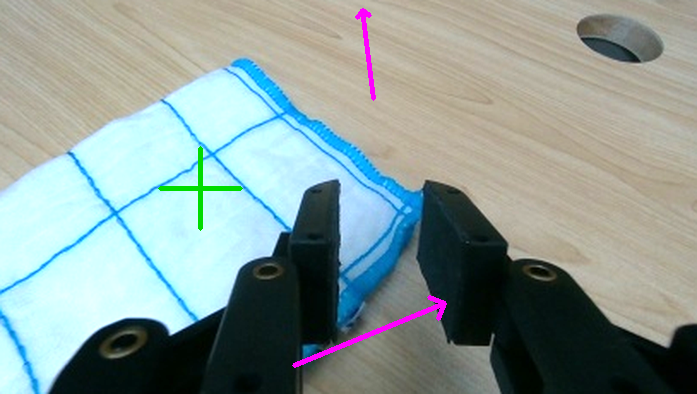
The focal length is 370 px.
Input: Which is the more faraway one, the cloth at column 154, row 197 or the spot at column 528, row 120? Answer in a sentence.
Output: Seen from the camera, of the cloth at column 154, row 197 and the spot at column 528, row 120 the further one is the spot at column 528, row 120.
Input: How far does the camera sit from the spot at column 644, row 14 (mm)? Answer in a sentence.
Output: Seen from the camera, the spot at column 644, row 14 lies at a depth of 248 mm.
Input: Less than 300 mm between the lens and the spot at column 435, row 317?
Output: Yes
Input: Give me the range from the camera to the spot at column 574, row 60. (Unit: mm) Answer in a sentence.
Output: Looking through the camera, the spot at column 574, row 60 is about 221 mm away.
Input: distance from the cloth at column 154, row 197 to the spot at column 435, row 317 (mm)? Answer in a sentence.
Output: A string stretched from the cloth at column 154, row 197 to the spot at column 435, row 317 would measure 128 mm.
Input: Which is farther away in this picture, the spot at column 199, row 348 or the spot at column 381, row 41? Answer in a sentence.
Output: In terms of distance to the camera, between the spot at column 199, row 348 and the spot at column 381, row 41 the larger belongs to the spot at column 381, row 41.
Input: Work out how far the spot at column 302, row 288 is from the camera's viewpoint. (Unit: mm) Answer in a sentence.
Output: From the viewpoint of this photo, the spot at column 302, row 288 is 75 mm away.
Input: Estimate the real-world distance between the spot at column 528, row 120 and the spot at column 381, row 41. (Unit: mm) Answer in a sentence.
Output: From the spot at column 528, row 120 to the spot at column 381, row 41 it is 97 mm.
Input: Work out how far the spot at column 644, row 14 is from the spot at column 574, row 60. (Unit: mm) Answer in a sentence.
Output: Measured in 3D, the distance from the spot at column 644, row 14 to the spot at column 574, row 60 is 79 mm.
